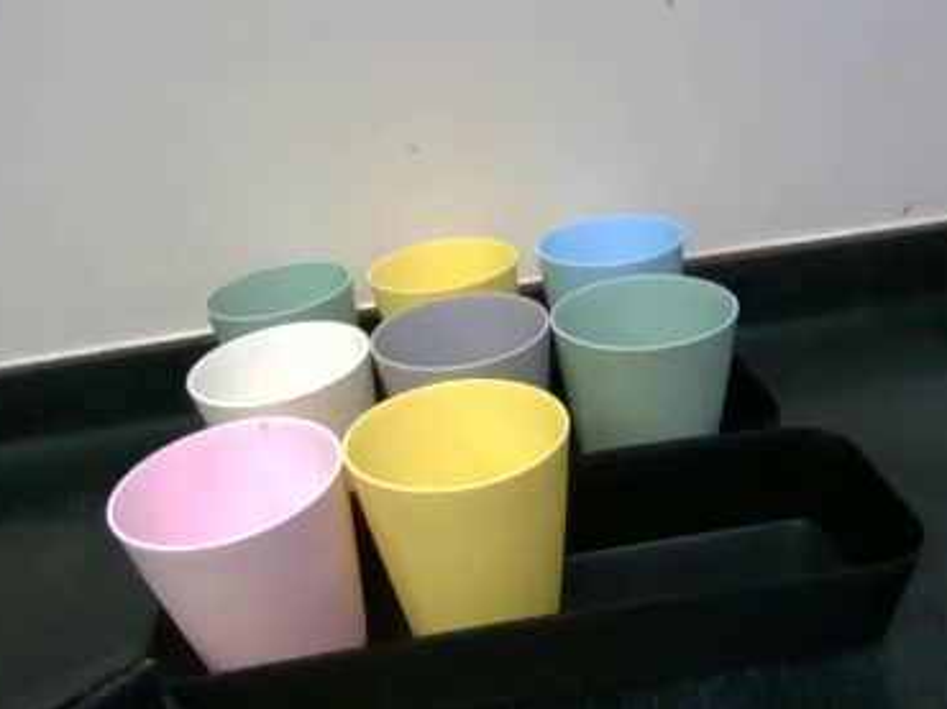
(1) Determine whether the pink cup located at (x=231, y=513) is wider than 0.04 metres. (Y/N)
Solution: Y
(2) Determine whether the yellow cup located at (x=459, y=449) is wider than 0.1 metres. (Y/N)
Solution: N
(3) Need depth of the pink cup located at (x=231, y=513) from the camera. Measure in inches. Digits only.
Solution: 12.1
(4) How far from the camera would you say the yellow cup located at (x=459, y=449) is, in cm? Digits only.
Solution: 31.5
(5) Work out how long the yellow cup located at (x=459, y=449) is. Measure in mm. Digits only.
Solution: 91
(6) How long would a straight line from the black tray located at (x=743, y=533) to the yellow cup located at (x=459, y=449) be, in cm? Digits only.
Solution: 13.3
